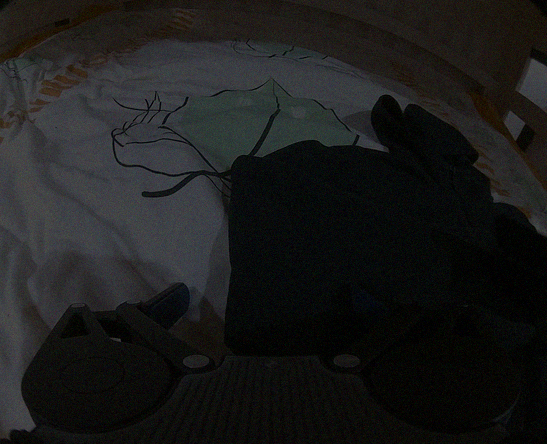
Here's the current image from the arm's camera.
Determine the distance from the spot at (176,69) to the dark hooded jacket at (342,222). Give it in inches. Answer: 15.2 inches
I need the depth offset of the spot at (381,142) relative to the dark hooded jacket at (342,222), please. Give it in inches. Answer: 5.0 inches
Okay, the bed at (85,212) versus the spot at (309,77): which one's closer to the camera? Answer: The bed at (85,212)
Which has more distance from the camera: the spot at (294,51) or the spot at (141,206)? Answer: The spot at (294,51)
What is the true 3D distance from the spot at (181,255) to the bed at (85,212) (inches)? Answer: 3.2 inches
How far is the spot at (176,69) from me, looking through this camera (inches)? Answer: 13.8 inches
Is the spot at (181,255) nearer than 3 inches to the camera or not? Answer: No
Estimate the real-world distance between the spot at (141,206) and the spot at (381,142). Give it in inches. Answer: 10.8 inches
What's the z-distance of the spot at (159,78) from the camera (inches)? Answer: 13.1 inches
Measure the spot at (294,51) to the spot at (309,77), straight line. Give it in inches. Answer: 8.4 inches
